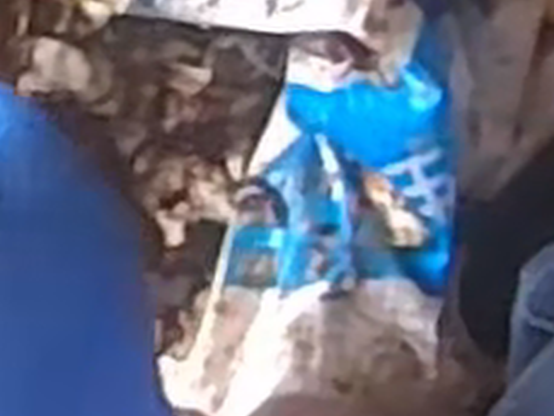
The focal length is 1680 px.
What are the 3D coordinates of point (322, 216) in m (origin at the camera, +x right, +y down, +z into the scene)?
(0.018, 0.003, 0.642)

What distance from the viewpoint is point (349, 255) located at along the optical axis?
0.619 meters

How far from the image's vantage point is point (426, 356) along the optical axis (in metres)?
0.634

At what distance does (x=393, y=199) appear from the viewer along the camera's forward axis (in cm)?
62.3

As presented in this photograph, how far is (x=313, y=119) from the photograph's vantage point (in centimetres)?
61.8

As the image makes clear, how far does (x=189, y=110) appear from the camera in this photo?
722mm

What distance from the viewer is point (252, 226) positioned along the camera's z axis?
2.149 feet

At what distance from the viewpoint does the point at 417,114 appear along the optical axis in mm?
602

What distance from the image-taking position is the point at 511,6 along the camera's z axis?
69.7cm

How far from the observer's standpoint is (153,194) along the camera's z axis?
2.458ft

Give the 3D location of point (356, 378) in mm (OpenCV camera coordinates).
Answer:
(31, 65, 642)
